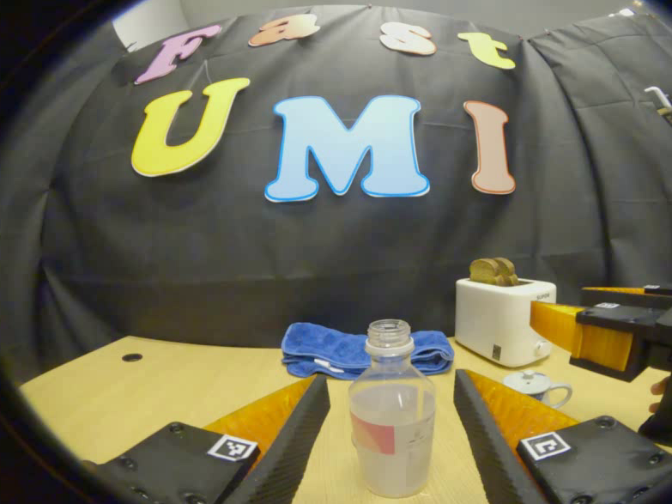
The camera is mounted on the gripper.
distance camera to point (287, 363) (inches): 21.1
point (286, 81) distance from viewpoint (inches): 24.5
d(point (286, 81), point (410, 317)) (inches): 30.8
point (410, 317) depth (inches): 23.2
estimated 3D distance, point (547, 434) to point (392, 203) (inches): 22.7
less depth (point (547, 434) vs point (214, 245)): point (547, 434)
